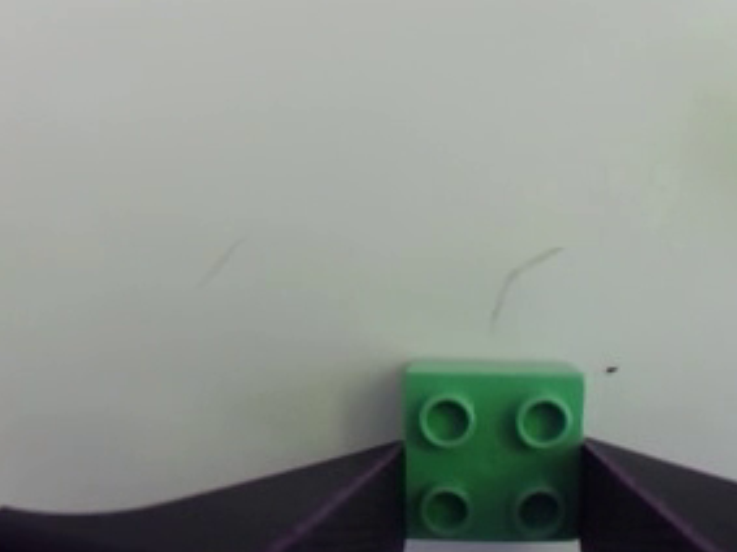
How much distance separates the camera from the spot at 225,459? Answer: 12.6 centimetres
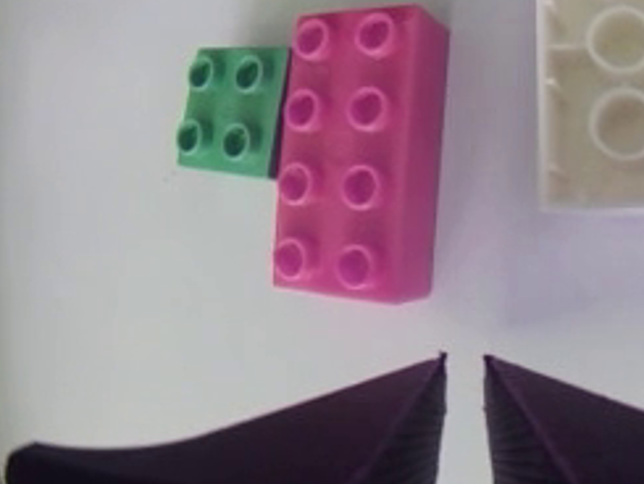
How much distance separates the camera from the spot at 67,46? Answer: 21.9 centimetres
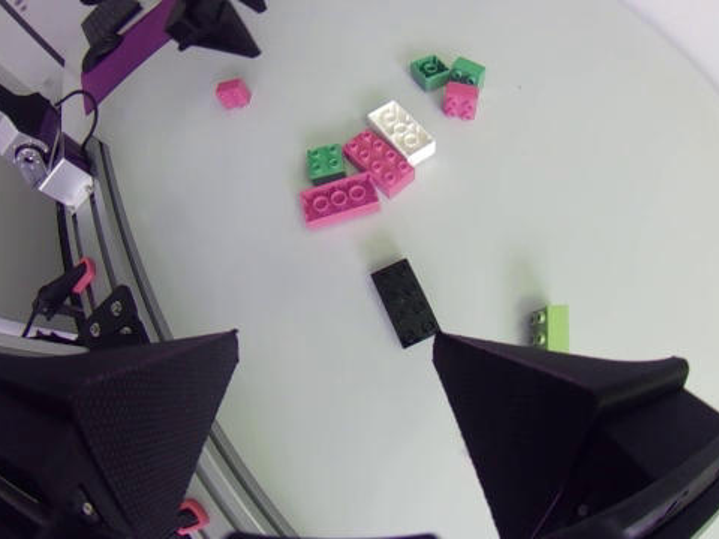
How much distance separates the camera from the spot at 478,160? Answer: 29.4 centimetres
